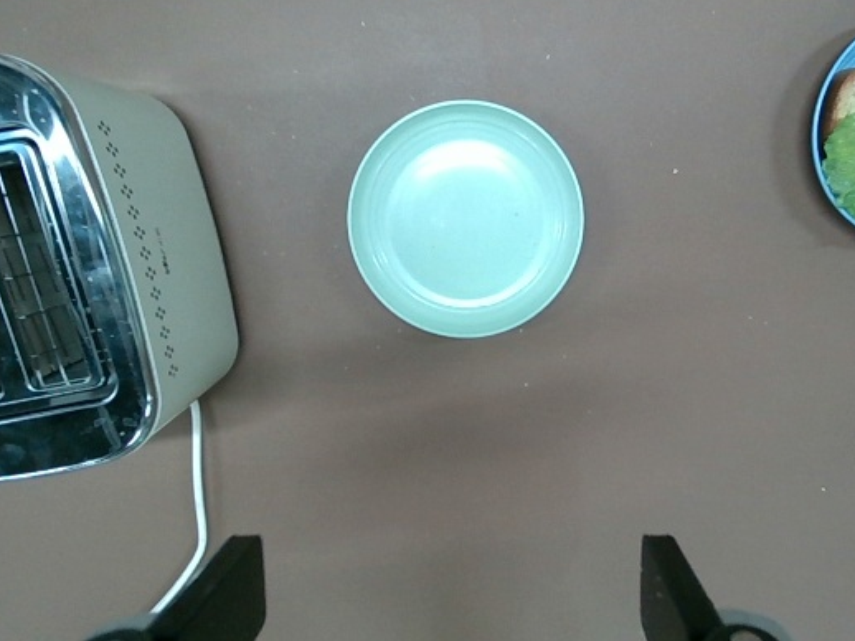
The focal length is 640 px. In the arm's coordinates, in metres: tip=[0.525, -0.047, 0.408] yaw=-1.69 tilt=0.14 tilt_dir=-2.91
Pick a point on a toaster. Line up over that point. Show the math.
Toaster: at (91, 250)
Spot straight below the gripper: (461, 276)
Gap right in the image ≈ -0.212 m
Gap up in the image ≈ 0.052 m
Image right, in the arm's axes = (cos(yaw), sin(yaw)) = (cos(-1.69), sin(-1.69)) = (-0.119, -0.993)
Image up, in the arm's axes = (-sin(yaw), cos(yaw)) = (0.993, -0.119)
Move = gap right × image right + gap up × image up = -0.212 × (-0.119, -0.993) + 0.052 × (0.993, -0.119) = (0.077, 0.204) m
Target = tip + move = (0.525, -0.047) + (0.077, 0.204) = (0.602, 0.157) m
Distance to move = √(0.077² + 0.204²) = 0.218 m
Lined up already (within 0.02 m)? 0.218 ≥ 0.02, so no
